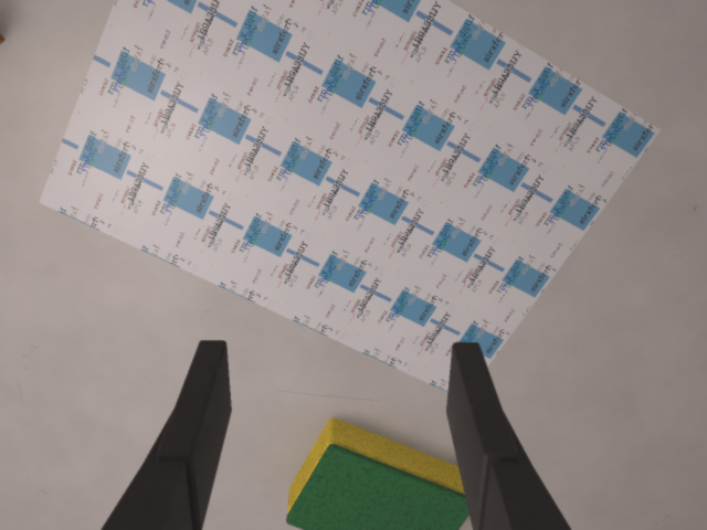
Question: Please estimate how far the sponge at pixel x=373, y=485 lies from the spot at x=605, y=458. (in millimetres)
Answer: around 172 mm

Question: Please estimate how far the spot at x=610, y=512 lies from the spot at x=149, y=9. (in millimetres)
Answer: around 462 mm

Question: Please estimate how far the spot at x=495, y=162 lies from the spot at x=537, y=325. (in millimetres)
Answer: around 114 mm

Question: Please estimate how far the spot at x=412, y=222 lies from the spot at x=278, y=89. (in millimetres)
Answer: around 110 mm

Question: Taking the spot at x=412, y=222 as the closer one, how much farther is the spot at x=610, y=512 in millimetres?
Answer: around 96 mm

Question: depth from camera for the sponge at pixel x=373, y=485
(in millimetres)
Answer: around 434 mm

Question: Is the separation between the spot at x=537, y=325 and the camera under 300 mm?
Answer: nope

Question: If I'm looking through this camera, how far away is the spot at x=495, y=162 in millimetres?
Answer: around 383 mm

